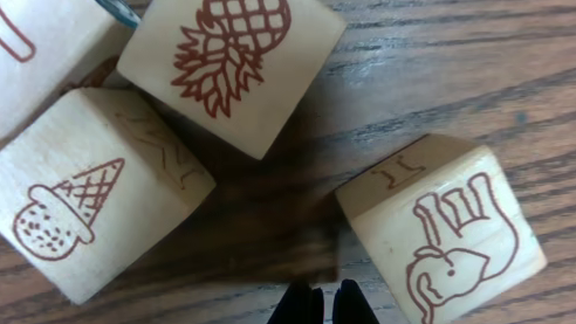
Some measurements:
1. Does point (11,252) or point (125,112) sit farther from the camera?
Point (11,252).
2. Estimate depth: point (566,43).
Around 9.4 cm.
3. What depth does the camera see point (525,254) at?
Around 7.1 cm.
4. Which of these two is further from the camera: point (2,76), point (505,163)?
Point (505,163).
